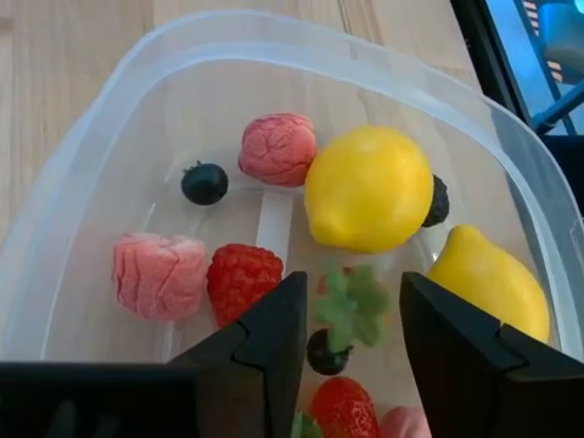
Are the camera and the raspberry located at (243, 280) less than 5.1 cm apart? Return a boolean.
false
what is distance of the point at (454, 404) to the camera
7.3 cm
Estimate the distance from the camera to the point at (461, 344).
6.9 cm
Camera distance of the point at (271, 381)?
6.6 cm
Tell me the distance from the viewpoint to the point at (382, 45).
22.2 cm
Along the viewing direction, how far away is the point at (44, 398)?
3.7 cm
